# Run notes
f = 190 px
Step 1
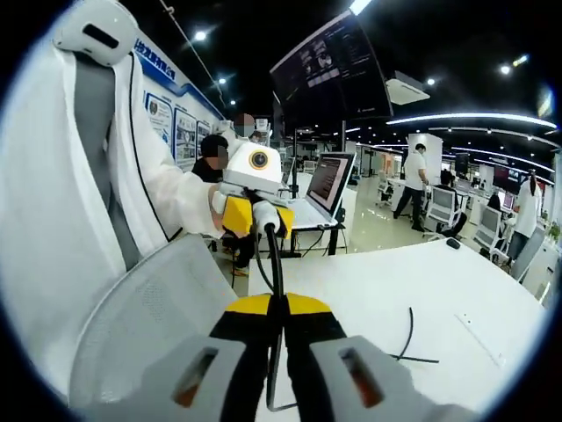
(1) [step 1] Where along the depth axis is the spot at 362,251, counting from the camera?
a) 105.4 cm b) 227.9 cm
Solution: b
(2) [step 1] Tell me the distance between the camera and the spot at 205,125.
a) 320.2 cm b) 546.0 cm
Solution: a
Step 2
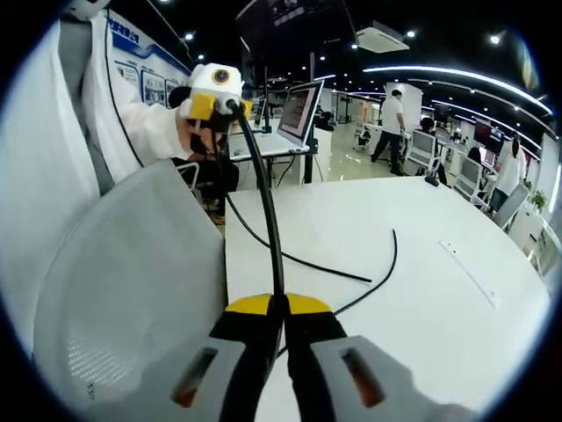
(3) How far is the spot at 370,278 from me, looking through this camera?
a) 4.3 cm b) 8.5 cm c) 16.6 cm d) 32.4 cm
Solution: d
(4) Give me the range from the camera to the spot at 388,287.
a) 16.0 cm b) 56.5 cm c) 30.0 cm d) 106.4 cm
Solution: c
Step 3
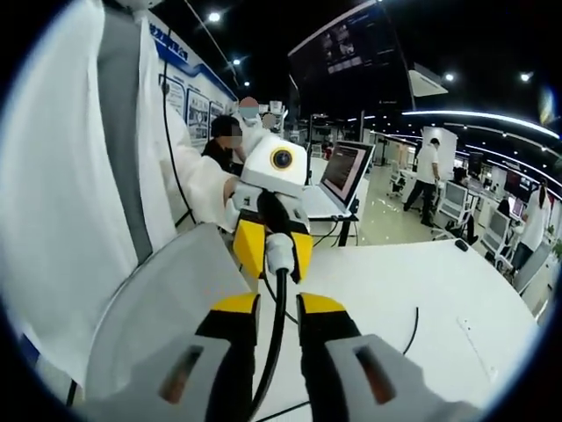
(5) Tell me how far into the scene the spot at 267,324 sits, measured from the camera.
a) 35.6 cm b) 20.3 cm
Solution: a
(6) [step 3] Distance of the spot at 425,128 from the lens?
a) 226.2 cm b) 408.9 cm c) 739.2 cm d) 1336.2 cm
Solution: b
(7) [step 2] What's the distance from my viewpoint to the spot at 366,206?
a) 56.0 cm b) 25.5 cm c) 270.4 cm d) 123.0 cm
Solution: a
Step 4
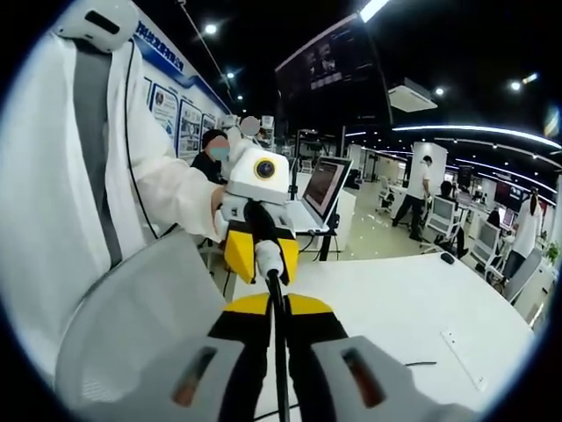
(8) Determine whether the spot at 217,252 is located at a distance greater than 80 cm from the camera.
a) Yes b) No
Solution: a
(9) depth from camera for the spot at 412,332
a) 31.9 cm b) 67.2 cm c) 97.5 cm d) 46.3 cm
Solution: a
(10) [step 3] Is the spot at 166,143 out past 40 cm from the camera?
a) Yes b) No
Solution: b
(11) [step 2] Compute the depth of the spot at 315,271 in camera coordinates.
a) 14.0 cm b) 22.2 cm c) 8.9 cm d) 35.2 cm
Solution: d
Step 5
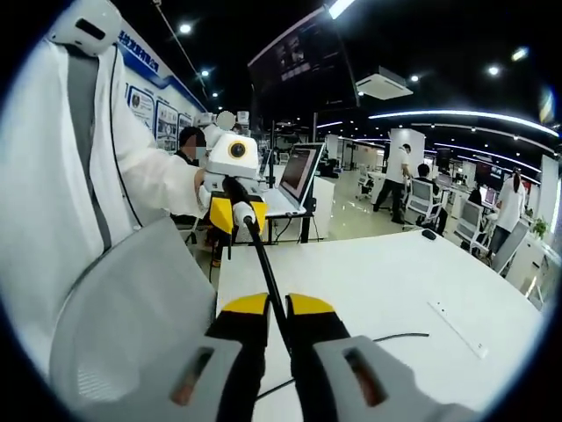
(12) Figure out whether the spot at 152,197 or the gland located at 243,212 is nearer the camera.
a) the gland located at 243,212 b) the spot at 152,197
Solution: a
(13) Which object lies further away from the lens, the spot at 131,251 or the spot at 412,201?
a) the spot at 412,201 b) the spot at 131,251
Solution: a
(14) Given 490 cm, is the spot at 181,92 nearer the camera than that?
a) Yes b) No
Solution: a
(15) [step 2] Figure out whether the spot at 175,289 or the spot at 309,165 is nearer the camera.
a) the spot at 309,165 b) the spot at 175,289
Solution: b
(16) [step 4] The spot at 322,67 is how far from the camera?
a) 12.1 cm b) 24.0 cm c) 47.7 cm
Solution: c
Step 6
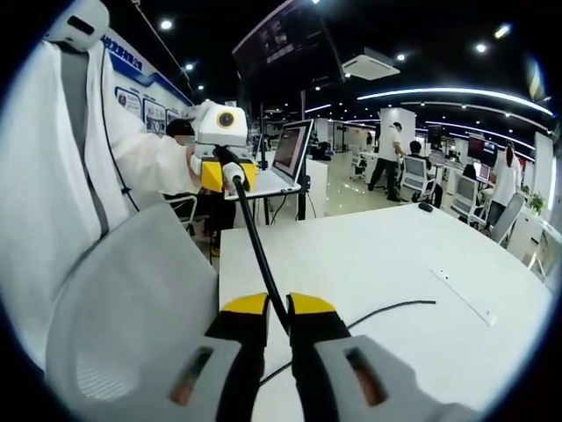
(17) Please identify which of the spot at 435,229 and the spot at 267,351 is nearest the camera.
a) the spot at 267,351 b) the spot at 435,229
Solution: a
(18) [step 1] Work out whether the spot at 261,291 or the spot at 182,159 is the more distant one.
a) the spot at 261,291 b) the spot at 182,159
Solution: b
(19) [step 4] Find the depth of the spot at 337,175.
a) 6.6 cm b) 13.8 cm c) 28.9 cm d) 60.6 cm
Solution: d
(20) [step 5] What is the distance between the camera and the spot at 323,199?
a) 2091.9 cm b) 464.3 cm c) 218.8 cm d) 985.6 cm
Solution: c
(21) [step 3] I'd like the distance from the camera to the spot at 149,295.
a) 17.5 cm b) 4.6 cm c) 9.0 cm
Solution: a
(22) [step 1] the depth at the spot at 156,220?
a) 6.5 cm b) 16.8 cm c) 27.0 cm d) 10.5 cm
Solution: c
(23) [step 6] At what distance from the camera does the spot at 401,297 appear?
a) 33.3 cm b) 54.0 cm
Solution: a
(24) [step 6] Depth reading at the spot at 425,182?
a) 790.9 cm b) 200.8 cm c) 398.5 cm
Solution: b
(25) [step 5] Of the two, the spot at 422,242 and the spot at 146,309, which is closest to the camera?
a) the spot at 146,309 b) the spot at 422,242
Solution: a
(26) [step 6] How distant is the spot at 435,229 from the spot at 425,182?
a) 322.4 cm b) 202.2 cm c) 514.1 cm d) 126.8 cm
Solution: b
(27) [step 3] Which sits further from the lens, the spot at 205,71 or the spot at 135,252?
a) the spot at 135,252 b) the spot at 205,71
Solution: b
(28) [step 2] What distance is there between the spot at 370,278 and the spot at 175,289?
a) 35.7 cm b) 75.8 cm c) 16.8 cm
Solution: a
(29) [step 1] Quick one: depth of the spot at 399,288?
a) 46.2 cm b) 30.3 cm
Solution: a
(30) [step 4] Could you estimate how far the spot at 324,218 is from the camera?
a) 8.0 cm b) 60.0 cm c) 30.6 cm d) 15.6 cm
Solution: b
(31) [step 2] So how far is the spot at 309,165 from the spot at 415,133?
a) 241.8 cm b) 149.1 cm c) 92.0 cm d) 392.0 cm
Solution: a
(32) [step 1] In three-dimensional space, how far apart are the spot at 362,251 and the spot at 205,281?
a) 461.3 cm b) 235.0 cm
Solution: b
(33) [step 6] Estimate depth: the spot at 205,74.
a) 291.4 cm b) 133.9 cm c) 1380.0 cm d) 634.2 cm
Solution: a
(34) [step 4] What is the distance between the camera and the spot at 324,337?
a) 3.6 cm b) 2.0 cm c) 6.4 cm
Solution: c
